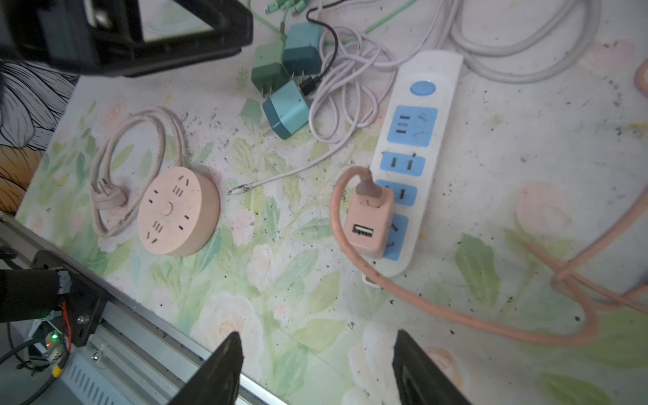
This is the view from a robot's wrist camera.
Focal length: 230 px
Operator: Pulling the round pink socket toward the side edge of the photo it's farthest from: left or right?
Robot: Right
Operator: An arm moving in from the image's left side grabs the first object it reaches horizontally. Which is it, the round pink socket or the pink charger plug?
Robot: The round pink socket
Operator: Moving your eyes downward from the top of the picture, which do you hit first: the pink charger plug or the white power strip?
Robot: The white power strip
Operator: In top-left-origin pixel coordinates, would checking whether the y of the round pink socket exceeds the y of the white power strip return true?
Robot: Yes
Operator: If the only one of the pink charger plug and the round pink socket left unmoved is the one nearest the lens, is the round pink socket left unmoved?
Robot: No
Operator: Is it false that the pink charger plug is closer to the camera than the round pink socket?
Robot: No
